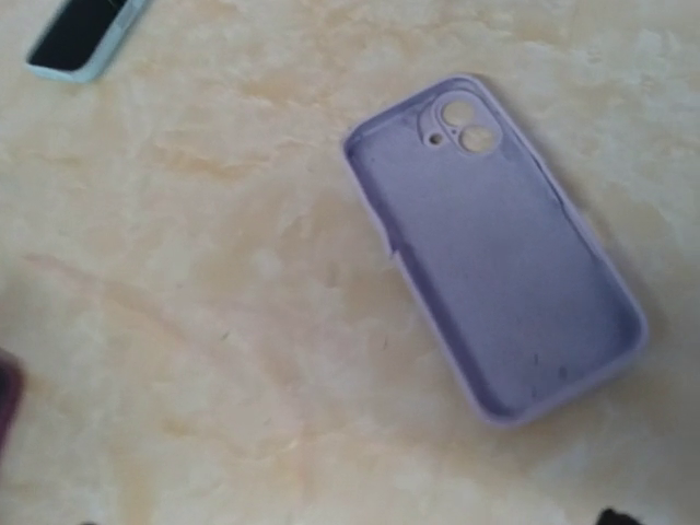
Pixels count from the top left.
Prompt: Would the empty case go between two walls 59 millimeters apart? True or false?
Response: false

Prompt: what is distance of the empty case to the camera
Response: 231 millimeters

